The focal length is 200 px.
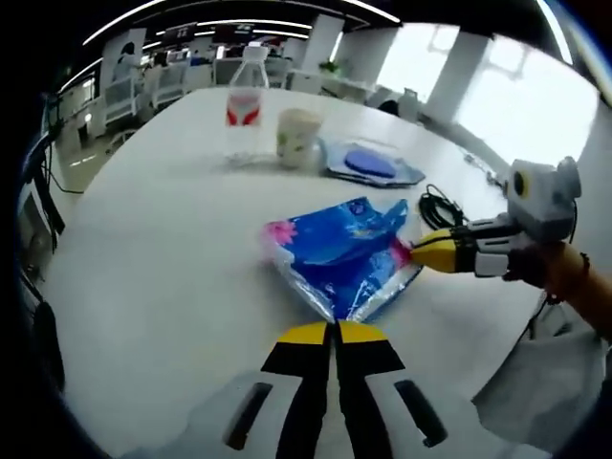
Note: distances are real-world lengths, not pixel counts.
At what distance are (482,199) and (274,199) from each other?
0.673 m

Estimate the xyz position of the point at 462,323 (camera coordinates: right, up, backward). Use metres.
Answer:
(0.166, -0.108, -0.191)

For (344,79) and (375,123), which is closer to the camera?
(375,123)

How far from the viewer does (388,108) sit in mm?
2094

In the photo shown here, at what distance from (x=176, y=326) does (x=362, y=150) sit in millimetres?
416

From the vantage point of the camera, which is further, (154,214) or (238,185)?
(238,185)

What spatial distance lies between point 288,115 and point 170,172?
201 mm

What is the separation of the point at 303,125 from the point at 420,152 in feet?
1.711

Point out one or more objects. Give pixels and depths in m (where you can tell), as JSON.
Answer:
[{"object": "coiled black cable", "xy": [438, 206]}, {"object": "white table", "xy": [172, 258], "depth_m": 0.151}, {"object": "clear water bottle", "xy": [247, 105]}, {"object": "paper cup", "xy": [298, 137], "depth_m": 0.258}]

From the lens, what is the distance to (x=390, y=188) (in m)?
0.342

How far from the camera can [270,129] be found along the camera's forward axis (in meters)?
0.391

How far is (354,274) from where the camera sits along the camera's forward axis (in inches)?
5.85

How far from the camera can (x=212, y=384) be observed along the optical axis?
0.098 m

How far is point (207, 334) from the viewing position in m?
0.123

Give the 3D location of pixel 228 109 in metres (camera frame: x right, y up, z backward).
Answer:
(-0.130, 0.166, -0.206)

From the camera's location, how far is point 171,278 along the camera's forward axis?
13.9 cm

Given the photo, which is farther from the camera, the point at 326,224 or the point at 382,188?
the point at 382,188

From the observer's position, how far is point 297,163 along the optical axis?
0.294 meters
